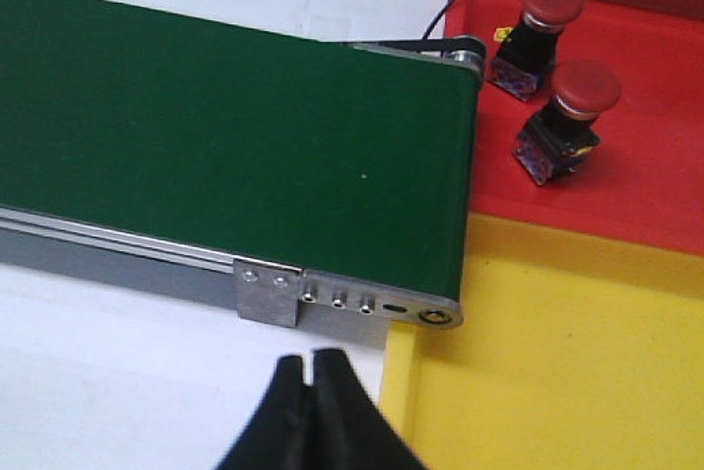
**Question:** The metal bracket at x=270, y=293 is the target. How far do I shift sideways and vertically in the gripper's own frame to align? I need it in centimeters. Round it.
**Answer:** Go 2 cm left and 8 cm down.

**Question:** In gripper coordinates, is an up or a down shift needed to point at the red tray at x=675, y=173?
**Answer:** In gripper coordinates, pointing straight at the red tray at x=675, y=173 requires the gripper to move down.

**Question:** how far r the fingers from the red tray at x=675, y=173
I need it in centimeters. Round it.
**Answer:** I estimate 41 cm.

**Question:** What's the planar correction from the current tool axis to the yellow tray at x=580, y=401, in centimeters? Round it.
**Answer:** The gripper should go 14 cm right and 15 cm down.

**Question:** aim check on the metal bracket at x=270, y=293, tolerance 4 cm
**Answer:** no

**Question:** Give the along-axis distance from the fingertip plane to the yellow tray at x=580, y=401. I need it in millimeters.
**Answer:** 208 mm ahead.

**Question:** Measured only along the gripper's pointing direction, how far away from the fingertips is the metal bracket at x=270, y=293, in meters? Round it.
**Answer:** 0.21 m.

